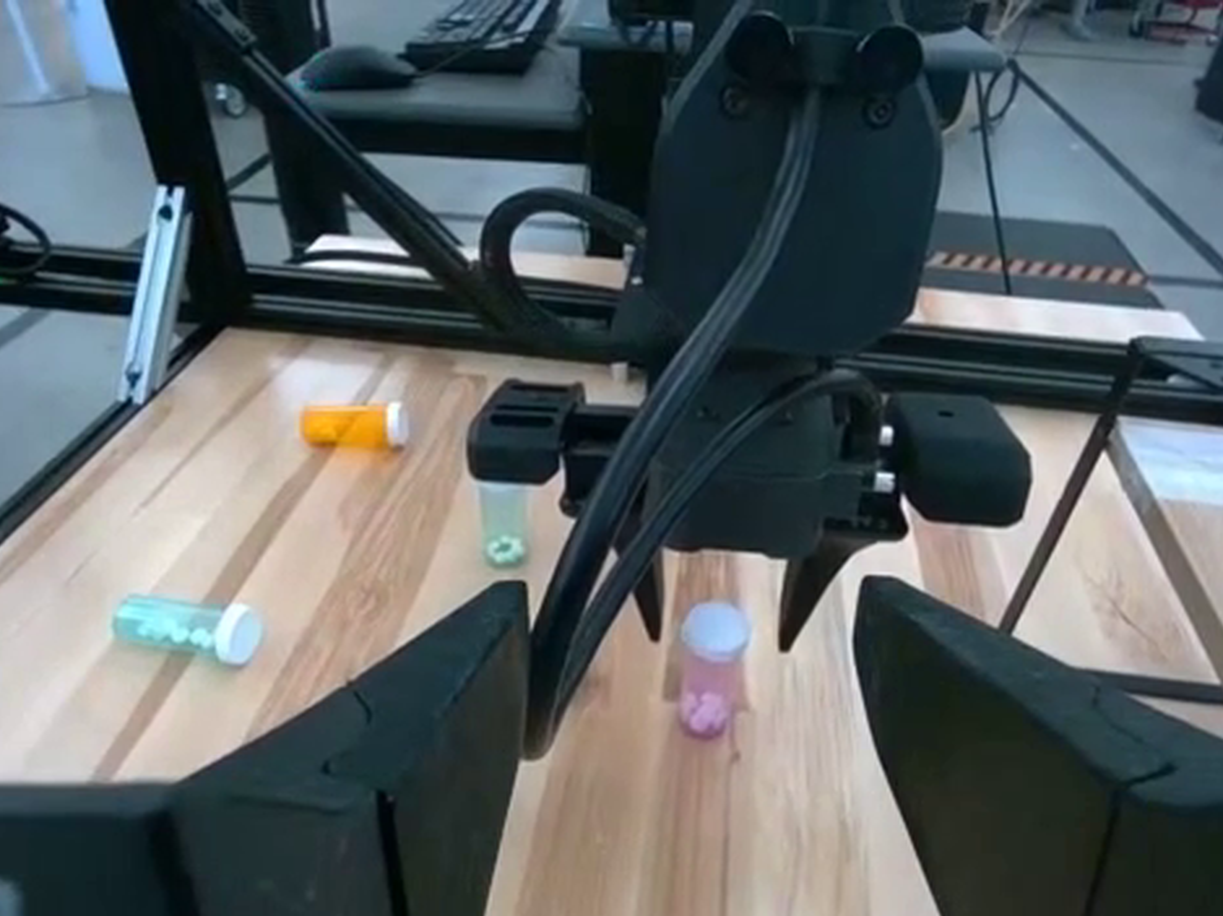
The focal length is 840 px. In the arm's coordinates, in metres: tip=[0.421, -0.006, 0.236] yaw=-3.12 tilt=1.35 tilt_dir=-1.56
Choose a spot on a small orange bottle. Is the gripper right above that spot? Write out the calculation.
Small orange bottle: pixel (365, 425)
Where the gripper would land: below the image
Offset right in the image: about -0.160 m
Offset up in the image: about 0.371 m
Image right, in the arm's axes = (cos(yaw), sin(yaw)) = (cos(-3.12), sin(-3.12)) = (-1.000, -0.022)
Image up, in the arm's axes = (-sin(yaw), cos(yaw)) = (0.022, -1.000)
Move = offset right * image right + offset up * image up = -0.160 * (-1.000, -0.022) + 0.371 * (0.022, -1.000) = (0.168, -0.367) m
New position = tip + move = (0.421, -0.006) + (0.168, -0.367) = (0.589, -0.373) m
Length of the move = sqrt(0.168^2 + (-0.367)^2) = 0.404 m
Lined up (within 0.02 m)? 0.404 >= 0.02, so no
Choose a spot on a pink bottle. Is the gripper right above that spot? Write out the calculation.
Pink bottle: pixel (714, 628)
Where the gripper would land: below the image
Offset right in the image: about 0.036 m
Offset up in the image: about 0.167 m
Image right, in the arm's axes = (cos(yaw), sin(yaw)) = (cos(-3.12), sin(-3.12)) = (-1.000, -0.022)
Image up, in the arm's axes = (-sin(yaw), cos(yaw)) = (0.022, -1.000)
Move = offset right * image right + offset up * image up = 0.036 * (-1.000, -0.022) + 0.167 * (0.022, -1.000) = (-0.032, -0.168) m
New position = tip + move = (0.421, -0.006) + (-0.032, -0.168) = (0.389, -0.174) m
Length of the move = sqrt((-0.032)^2 + (-0.168)^2) = 0.171 m
Lined up (within 0.02 m)? 0.171 >= 0.02, so no
